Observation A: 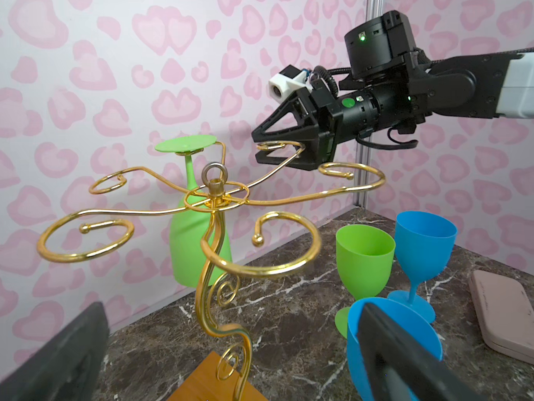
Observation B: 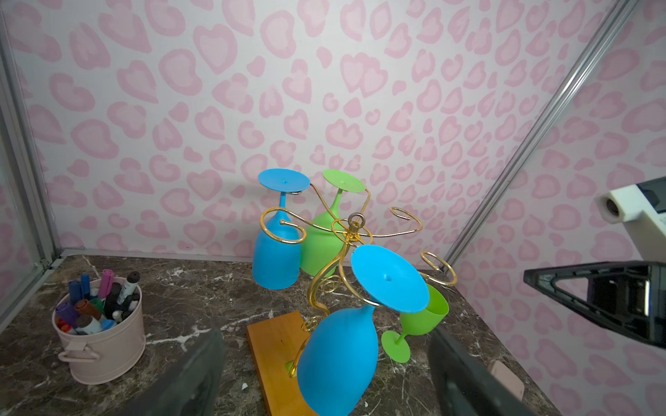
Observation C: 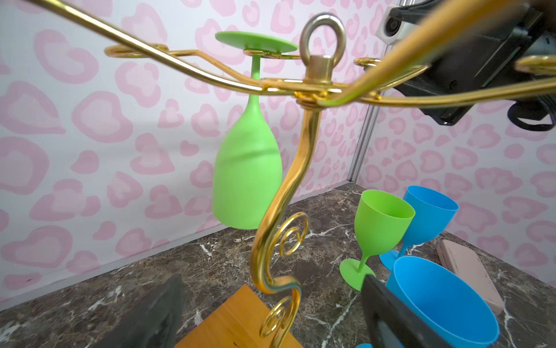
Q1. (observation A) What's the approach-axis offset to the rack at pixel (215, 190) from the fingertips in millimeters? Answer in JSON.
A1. {"result_mm": 121}

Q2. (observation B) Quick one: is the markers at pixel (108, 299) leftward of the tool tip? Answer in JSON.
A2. {"result": true}

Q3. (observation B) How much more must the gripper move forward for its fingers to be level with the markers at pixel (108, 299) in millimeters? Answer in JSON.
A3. {"result_mm": 194}

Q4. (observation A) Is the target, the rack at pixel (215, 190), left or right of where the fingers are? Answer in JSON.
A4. {"result": "left"}

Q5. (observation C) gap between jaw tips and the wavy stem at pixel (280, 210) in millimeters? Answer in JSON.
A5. {"result_mm": 34}

